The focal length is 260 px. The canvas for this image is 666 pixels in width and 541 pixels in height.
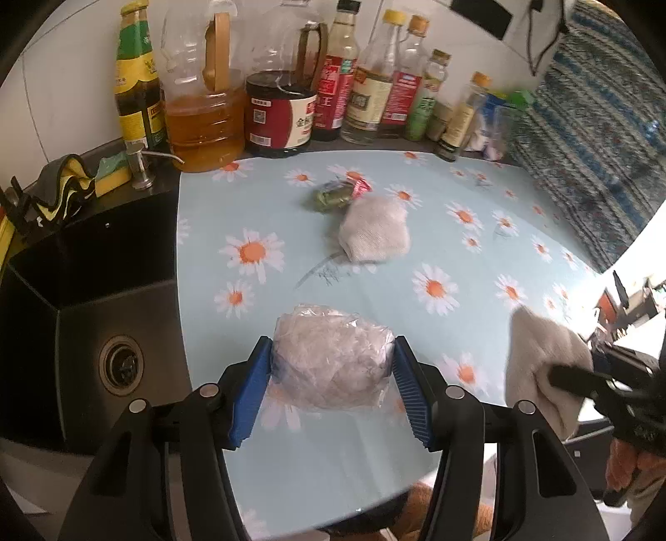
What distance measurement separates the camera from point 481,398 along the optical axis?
20.8cm

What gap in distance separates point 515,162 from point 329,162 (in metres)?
0.628

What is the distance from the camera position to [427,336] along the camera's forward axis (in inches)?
9.22

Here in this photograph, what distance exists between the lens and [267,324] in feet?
0.698

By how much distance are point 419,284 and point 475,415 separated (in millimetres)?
211

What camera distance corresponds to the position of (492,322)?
0.258 meters

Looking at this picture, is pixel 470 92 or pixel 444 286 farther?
pixel 470 92

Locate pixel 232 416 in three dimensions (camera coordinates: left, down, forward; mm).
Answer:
(30, 41, 64)

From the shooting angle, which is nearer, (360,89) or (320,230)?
(320,230)

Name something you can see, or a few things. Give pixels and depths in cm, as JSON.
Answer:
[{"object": "crumpled plastic wad", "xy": [331, 362], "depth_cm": 9.4}]

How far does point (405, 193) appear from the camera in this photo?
0.345 metres

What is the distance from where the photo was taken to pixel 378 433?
180 mm

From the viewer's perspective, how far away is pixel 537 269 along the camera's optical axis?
331mm

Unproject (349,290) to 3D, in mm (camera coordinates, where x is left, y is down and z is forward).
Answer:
(-14, 12, 245)

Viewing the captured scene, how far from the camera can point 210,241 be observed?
0.801ft

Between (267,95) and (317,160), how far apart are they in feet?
0.407

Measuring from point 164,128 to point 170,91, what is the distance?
3.35 inches

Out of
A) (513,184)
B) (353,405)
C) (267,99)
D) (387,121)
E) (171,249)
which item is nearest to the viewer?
(353,405)
